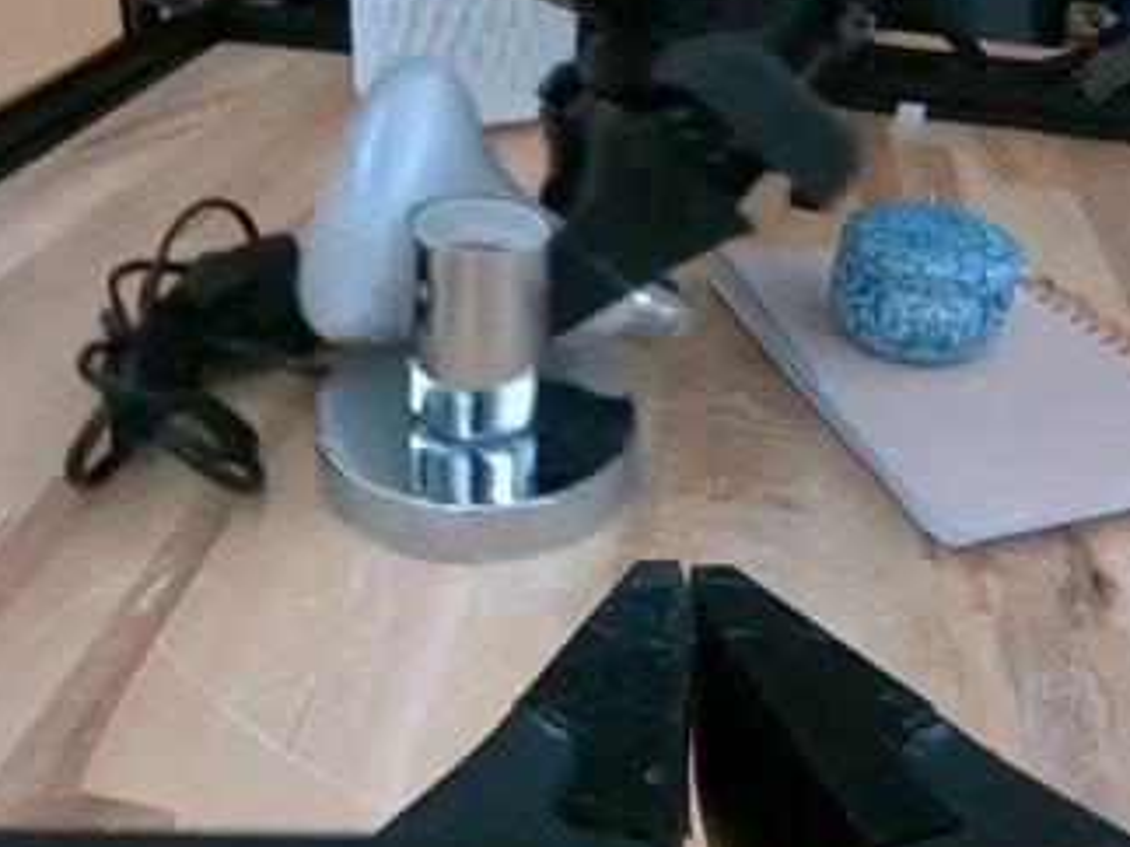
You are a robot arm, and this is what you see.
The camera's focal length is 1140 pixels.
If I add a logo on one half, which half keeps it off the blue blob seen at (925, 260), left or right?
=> left
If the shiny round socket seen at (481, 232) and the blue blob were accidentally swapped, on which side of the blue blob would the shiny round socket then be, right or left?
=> right
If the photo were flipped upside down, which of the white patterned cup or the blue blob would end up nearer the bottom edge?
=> the white patterned cup
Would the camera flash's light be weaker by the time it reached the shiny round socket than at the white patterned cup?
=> no
